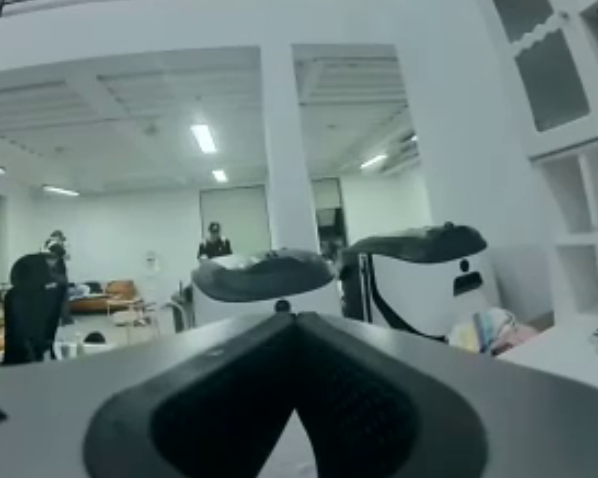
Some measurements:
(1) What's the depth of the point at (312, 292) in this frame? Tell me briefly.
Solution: The camera sees the point at (312, 292) at a depth of 46.6 in.
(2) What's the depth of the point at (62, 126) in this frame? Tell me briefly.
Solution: The camera sees the point at (62, 126) at a depth of 125.7 in.
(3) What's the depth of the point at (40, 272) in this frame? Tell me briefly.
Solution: The camera sees the point at (40, 272) at a depth of 59.4 in.
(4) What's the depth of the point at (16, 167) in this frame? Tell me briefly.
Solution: The camera sees the point at (16, 167) at a depth of 175.7 in.
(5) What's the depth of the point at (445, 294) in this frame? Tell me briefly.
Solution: The camera sees the point at (445, 294) at a depth of 51.3 in.
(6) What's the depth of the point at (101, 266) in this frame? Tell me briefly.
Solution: The camera sees the point at (101, 266) at a depth of 247.1 in.
